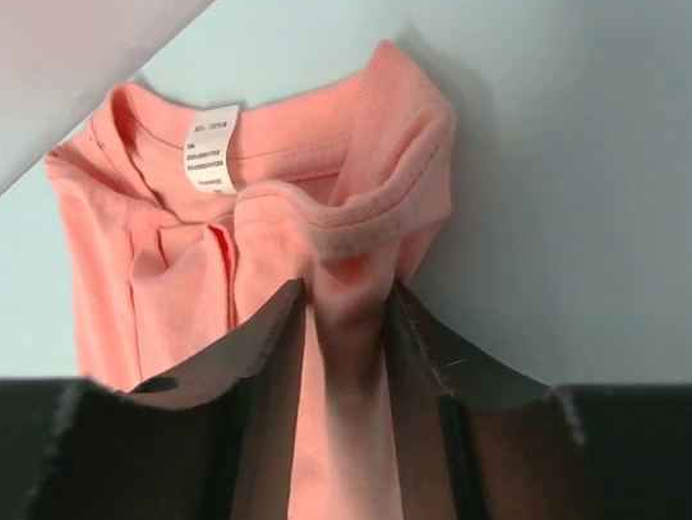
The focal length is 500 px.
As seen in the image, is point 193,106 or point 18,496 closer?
point 18,496

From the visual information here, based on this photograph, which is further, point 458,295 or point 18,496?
point 458,295

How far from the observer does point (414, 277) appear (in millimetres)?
147

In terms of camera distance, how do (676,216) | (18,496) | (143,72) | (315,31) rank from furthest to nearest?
(143,72), (315,31), (676,216), (18,496)

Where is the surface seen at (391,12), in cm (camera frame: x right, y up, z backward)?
(1.3, 7.1, -14.2)

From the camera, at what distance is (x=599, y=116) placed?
112 mm

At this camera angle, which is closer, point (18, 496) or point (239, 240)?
point (18, 496)

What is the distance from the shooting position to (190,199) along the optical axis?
0.193m

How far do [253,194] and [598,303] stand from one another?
10.3 centimetres

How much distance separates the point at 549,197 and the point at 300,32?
0.322 feet

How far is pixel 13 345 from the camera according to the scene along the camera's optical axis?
0.392 metres

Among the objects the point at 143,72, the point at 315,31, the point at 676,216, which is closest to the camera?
the point at 676,216

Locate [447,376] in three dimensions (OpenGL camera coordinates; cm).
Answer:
(1.6, -1.8, -7.6)

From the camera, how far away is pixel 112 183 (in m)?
0.221

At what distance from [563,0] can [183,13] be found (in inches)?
5.88

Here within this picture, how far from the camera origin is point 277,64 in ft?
0.564

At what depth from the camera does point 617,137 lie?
0.361 feet

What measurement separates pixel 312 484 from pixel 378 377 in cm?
5.3

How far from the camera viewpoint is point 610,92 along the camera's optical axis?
0.360 feet

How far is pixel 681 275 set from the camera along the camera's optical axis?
0.105 meters

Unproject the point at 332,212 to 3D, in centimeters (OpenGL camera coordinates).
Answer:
(-0.3, 1.2, -12.8)

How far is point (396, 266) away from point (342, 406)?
1.80 inches

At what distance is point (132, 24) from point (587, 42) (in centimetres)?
17.8
